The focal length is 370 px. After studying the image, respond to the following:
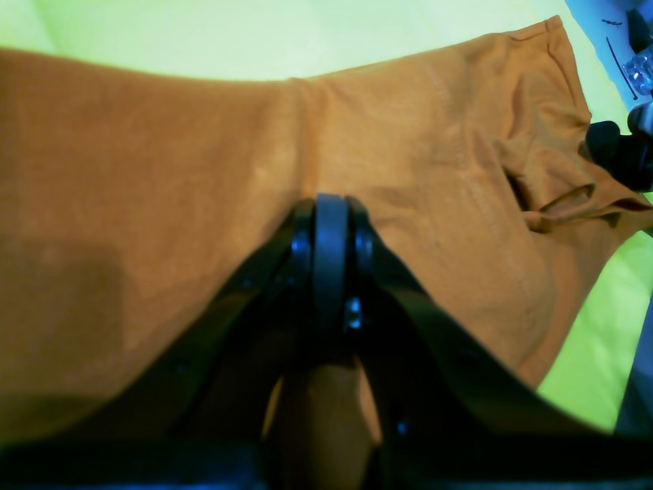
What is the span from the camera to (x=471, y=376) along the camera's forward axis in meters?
0.060

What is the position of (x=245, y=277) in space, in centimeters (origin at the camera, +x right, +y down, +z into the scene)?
(-1.9, 0.8, 8.8)

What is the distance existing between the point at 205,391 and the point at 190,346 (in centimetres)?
1.1

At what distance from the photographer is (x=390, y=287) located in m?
0.084

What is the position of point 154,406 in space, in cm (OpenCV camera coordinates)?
(-2.6, 2.4, 5.4)

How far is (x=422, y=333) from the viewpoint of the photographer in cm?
6.8

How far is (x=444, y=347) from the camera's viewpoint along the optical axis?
0.215ft

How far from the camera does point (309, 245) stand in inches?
3.94

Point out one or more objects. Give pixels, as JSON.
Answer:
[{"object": "T-shirt", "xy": [119, 205]}]

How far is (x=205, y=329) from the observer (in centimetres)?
7.1

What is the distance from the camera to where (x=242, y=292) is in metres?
0.083

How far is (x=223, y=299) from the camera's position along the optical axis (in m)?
0.080

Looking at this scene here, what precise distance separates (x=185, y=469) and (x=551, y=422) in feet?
0.161
